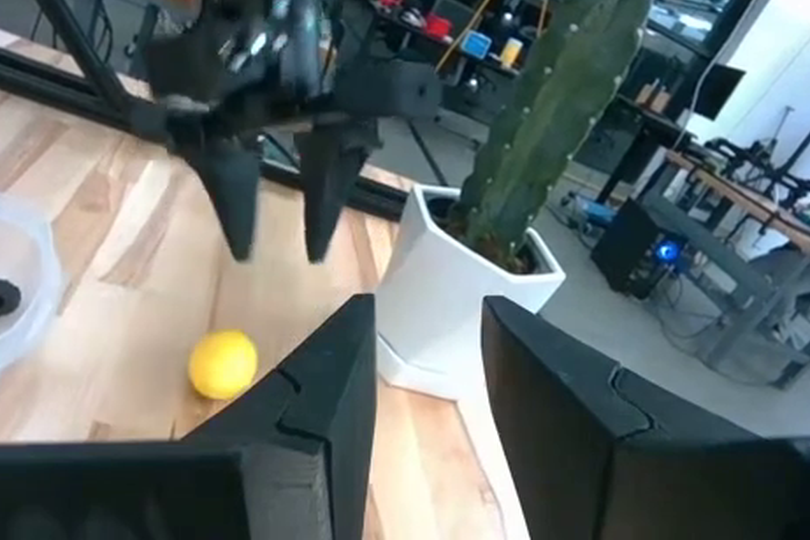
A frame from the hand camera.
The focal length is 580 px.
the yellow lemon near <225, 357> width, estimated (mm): 41
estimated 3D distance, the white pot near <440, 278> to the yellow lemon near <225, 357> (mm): 166
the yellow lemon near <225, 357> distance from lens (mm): 366
